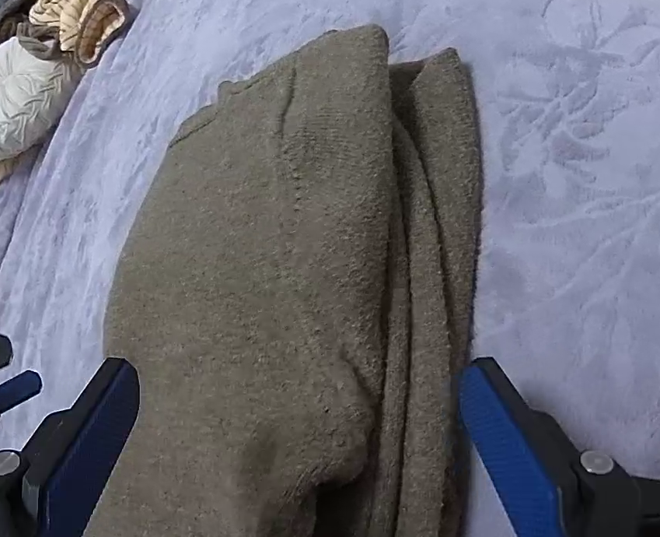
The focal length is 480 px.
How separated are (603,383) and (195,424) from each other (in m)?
0.145

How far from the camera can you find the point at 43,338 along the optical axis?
44.2cm

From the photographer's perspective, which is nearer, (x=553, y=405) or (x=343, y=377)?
(x=553, y=405)

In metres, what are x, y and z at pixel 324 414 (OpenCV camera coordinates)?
(-0.001, 0.046, 0.145)

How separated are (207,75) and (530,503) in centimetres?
37.1

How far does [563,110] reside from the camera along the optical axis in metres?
0.150

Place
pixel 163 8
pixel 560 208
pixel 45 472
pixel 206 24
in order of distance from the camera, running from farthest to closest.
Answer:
pixel 163 8 → pixel 206 24 → pixel 560 208 → pixel 45 472

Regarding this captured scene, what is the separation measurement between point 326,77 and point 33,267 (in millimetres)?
495

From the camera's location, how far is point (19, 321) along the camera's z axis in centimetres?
50.0

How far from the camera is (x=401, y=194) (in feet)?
0.560

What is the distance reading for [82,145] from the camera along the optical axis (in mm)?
544

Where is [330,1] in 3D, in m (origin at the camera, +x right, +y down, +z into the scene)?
(0.002, -0.168, 0.269)

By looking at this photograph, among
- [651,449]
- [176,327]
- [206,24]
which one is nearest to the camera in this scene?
[651,449]

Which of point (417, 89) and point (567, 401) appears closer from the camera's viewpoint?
point (567, 401)

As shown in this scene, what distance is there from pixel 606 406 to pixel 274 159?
15.6 cm

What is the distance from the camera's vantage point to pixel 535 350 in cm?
13.6

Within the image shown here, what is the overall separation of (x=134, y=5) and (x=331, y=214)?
765mm

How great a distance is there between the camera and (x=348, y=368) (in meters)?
0.150

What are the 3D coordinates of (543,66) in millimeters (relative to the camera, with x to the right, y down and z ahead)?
(84, -76, 160)

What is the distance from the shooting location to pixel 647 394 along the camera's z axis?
0.352 feet

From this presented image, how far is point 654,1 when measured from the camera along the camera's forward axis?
13.1 cm

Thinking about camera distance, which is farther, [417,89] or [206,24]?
[206,24]

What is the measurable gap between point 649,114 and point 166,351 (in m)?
0.214
